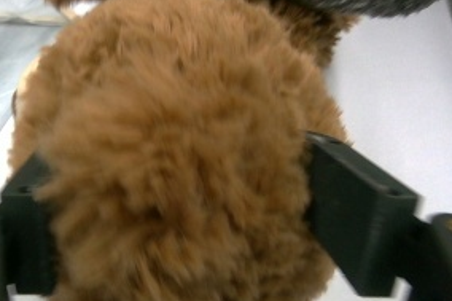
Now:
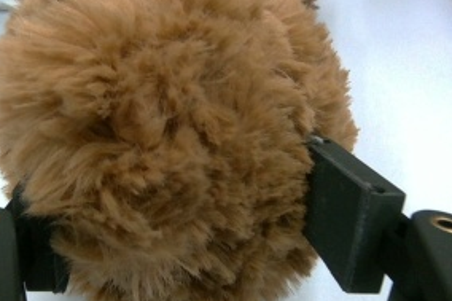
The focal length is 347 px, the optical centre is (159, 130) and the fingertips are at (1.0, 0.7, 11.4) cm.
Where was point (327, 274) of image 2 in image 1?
[337, 279]
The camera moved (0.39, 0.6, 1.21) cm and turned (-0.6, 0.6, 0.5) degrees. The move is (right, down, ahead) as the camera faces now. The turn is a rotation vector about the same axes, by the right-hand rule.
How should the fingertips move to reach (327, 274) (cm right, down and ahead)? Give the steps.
Same point in image 1: (337, 279)
Lens distortion: small
With the camera's turn undone = (337, 279) rotated by (0.6, -0.6, -0.5) degrees = (333, 272)
Parallax in x = 333 − 327 = 6 px, too small to triangulate
Depth by eye ≈ 15.0 cm
Right of the camera = (x − centre x) × depth / focal length = (327 − 159) × 15.0 / 347 = 7.3 cm
Down from the camera = (y − centre y) × depth / focal length = (274 − 130) × 15.0 / 347 = 6.2 cm
Offset = (right, down, depth) − fingertips = (7.3, 6.2, 15.0) − (1.0, 0.7, 11.4) = (6.3, 5.5, 3.6) cm
Would closing now pinch that exact spot? no
